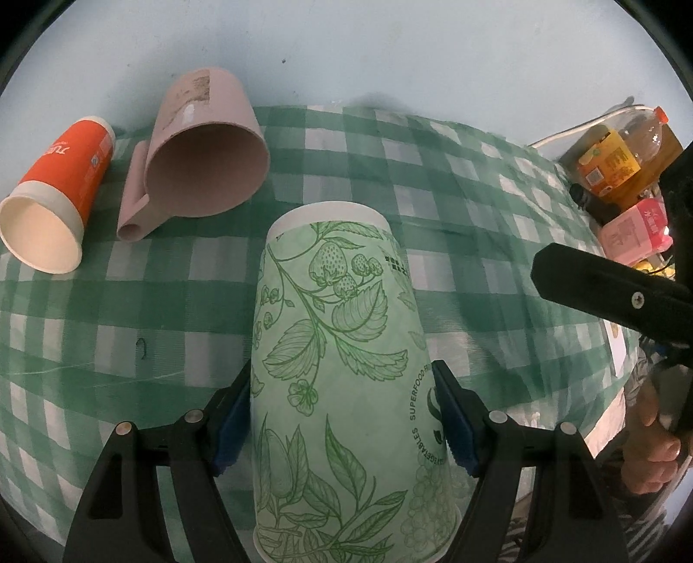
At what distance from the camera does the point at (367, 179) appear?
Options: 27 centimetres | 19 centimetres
19 centimetres
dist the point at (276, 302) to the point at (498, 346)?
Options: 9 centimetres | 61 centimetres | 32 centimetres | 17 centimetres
17 centimetres
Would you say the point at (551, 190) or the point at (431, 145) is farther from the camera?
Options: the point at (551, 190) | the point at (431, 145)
the point at (551, 190)
